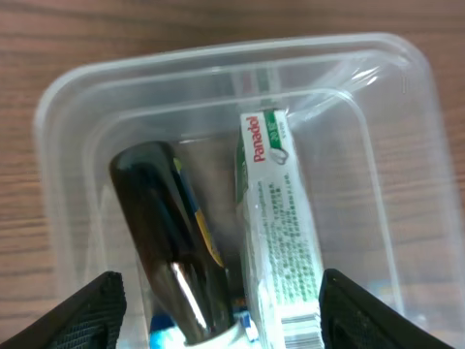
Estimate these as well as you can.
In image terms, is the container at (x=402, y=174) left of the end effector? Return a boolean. False
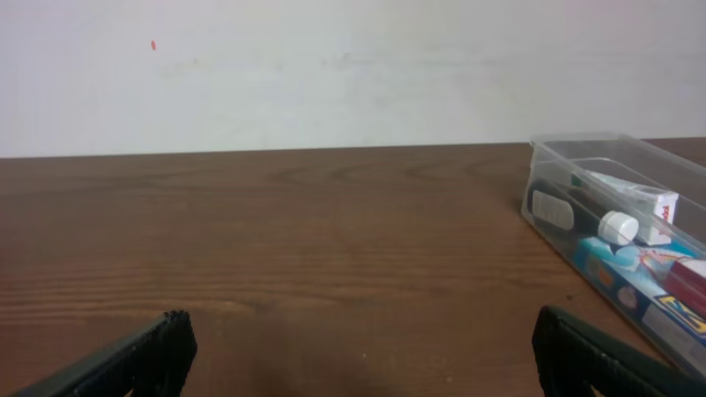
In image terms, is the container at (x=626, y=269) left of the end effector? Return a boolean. False
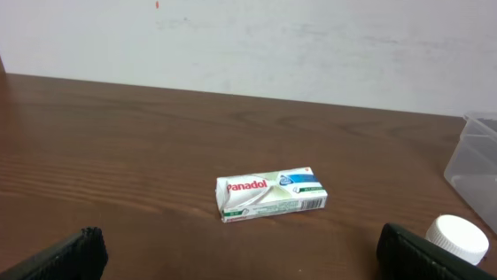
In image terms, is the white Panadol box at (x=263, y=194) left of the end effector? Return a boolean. False
